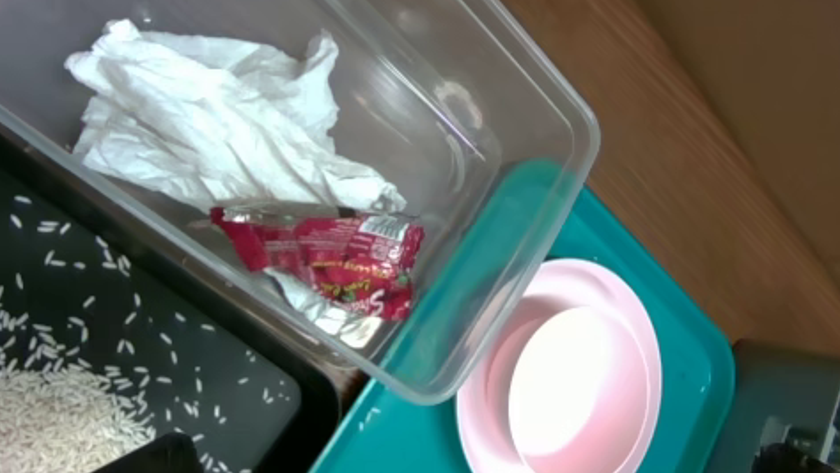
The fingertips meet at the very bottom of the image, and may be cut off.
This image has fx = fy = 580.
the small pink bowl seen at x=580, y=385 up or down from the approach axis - Down
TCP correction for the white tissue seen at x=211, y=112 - Left 126 millimeters, then up 17 millimeters
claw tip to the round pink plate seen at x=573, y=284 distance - 338 millimeters
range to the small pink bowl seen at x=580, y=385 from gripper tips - 355 millimeters
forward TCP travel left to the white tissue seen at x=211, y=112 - 203 millimeters
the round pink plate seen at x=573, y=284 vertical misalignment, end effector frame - Down 129 millimeters
